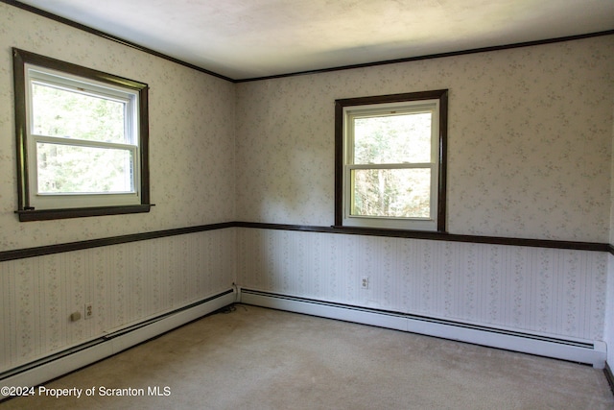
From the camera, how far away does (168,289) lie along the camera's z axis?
376 centimetres

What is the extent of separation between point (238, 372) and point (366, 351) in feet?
3.46

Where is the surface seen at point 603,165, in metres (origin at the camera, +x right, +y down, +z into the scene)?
(2.28, -0.30, 3.06)

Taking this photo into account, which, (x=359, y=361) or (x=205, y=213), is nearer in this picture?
(x=359, y=361)

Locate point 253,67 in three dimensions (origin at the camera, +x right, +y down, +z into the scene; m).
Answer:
(-0.54, -1.40, 4.07)

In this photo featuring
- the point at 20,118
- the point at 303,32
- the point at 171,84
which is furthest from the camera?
the point at 171,84

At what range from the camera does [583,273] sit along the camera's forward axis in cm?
315

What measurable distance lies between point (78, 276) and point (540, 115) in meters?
3.82

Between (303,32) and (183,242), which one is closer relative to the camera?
(303,32)

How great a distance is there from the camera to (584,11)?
2.64 m

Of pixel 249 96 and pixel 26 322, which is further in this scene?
pixel 249 96

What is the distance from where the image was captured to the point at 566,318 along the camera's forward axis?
3.21m

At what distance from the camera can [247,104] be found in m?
4.53

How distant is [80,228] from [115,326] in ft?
2.86

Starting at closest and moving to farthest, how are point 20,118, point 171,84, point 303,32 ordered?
1. point 20,118
2. point 303,32
3. point 171,84

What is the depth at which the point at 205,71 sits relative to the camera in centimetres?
414

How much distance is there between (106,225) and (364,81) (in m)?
2.66

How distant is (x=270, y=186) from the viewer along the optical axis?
4.45 meters

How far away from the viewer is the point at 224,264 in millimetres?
4512

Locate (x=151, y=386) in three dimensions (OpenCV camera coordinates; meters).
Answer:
(-1.06, 1.23, 2.71)

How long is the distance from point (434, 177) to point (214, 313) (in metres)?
2.62

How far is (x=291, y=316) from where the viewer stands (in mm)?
4152

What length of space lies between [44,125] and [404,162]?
116 inches
